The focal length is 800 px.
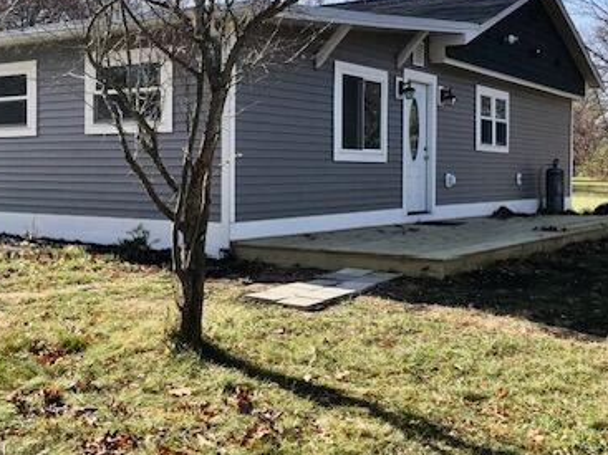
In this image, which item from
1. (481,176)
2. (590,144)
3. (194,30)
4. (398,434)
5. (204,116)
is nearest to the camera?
(398,434)

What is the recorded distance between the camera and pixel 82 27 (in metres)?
6.90

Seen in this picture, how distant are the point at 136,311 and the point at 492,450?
2.79 m

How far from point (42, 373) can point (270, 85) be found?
4994 millimetres

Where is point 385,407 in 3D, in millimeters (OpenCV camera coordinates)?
(370, 831, 3774)

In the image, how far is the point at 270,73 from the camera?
8.40m

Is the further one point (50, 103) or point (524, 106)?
point (524, 106)

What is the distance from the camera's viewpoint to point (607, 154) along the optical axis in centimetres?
3828

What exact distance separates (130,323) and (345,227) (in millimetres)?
5057

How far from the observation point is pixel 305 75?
8.89 metres

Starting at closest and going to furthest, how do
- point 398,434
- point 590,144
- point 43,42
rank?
point 398,434 → point 43,42 → point 590,144

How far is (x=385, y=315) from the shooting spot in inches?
220

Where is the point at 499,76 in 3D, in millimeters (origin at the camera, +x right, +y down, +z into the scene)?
(3155, -2453, 13131)

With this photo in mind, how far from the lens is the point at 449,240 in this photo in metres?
8.67

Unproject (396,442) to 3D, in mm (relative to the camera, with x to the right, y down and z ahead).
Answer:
(376, 881, 3363)

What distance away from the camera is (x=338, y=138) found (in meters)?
9.53

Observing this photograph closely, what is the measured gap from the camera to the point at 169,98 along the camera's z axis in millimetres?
8261

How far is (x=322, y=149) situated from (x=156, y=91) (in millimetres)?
4013

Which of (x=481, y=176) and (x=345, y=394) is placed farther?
(x=481, y=176)

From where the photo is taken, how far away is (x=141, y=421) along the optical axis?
3499 millimetres

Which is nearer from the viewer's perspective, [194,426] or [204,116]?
[194,426]

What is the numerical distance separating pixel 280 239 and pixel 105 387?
15.0ft

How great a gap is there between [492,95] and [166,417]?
11.3m
